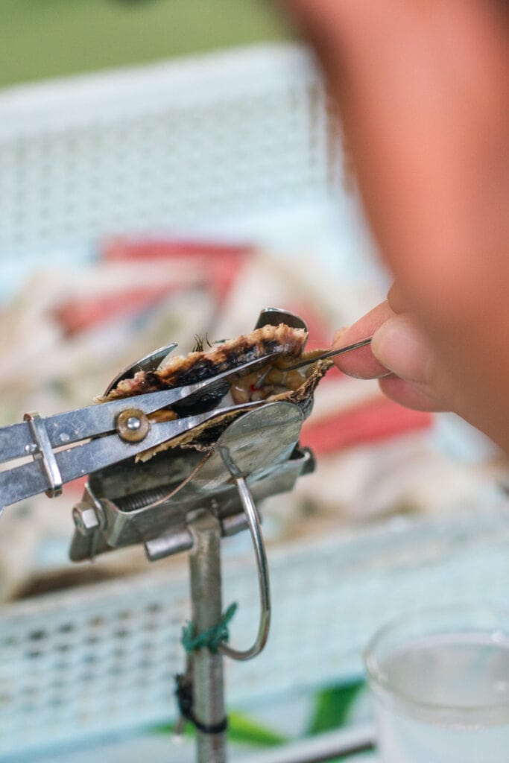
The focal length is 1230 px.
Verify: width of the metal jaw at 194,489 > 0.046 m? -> yes
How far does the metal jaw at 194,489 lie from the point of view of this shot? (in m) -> 0.386
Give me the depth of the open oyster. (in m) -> 0.397
